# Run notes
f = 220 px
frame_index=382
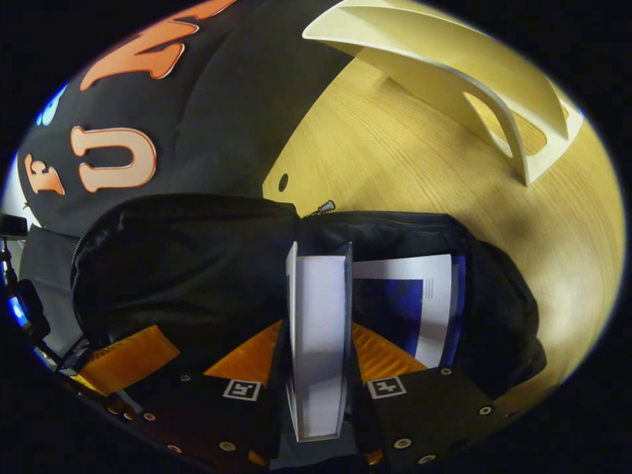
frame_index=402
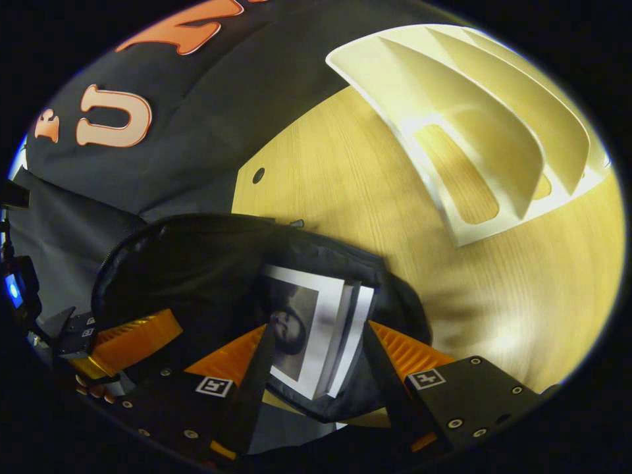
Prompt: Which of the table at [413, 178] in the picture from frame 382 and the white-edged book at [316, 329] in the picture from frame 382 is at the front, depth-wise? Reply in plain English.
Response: Between the table at [413, 178] in the picture from frame 382 and the white-edged book at [316, 329] in the picture from frame 382, the lens is nearest to the white-edged book.

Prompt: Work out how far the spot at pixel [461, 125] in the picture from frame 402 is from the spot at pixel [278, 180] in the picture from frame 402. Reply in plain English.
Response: Measured point to point, the spot at pixel [461, 125] in the picture from frame 402 and the spot at pixel [278, 180] in the picture from frame 402 are 40.7 cm apart.

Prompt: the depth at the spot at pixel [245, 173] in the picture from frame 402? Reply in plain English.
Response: The estimated depth of the spot at pixel [245, 173] in the picture from frame 402 from the camera is 65.6 cm.

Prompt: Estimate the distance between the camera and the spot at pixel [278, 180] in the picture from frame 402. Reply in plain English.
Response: From the lens, the spot at pixel [278, 180] in the picture from frame 402 is about 48.3 cm away.

